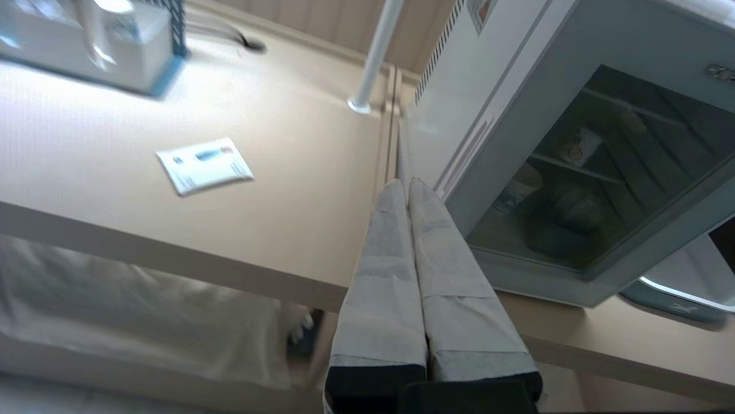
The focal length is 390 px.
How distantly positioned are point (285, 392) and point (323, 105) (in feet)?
2.32

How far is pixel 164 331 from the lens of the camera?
2.969 ft

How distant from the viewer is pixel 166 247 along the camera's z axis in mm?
555

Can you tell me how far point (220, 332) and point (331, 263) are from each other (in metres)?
0.46

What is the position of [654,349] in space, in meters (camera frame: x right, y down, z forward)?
(0.530, 0.263, 0.705)

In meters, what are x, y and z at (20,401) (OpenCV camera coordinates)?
(-0.931, 0.521, 1.045)

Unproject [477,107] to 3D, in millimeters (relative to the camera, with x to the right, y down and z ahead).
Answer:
(135, -123, 485)

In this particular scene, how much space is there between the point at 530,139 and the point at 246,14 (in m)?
0.86

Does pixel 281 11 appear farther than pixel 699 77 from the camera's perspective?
Yes

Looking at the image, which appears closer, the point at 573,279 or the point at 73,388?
the point at 573,279

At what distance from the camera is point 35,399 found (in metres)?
1.05

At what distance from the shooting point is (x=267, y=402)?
1.04 metres

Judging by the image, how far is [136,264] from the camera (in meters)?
0.59

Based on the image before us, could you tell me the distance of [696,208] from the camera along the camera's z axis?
50.8 centimetres

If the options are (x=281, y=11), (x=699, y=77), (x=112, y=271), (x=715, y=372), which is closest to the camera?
(x=699, y=77)

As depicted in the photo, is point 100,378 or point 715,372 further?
point 100,378

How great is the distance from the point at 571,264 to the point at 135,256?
70.0cm

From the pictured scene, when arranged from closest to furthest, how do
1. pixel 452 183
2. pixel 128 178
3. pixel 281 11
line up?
pixel 452 183, pixel 128 178, pixel 281 11

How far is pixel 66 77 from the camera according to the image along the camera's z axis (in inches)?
27.59

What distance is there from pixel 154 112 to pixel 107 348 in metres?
0.57

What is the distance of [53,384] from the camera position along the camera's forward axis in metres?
1.08

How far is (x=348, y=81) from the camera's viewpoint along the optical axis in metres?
0.99

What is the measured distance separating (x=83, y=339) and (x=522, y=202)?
99.0cm
